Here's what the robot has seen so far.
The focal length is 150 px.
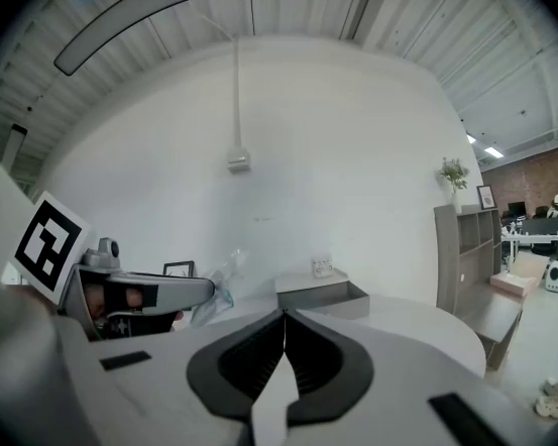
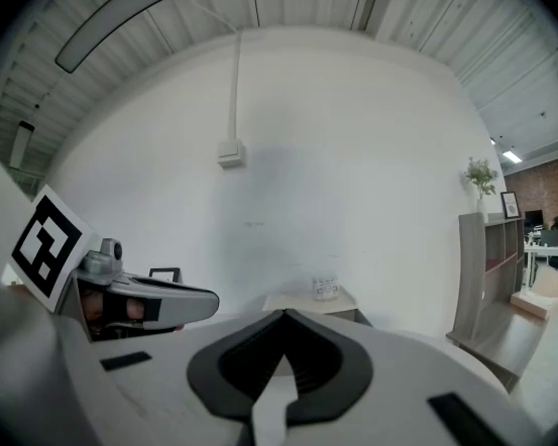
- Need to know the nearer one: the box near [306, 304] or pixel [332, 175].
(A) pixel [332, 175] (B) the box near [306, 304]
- (B)
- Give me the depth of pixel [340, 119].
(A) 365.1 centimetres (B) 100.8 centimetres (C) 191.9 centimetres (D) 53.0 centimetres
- (D)
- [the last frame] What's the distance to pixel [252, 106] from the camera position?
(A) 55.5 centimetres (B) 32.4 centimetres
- (A)
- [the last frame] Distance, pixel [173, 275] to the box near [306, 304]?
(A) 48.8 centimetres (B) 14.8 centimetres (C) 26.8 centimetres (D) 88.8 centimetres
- (A)
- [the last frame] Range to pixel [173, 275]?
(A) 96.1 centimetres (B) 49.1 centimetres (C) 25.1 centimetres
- (B)
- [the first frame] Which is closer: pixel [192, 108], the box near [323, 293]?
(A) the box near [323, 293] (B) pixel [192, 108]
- (A)
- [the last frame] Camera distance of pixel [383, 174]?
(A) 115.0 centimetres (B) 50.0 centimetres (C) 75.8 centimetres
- (B)
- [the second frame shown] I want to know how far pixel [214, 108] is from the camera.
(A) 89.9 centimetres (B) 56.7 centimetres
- (B)
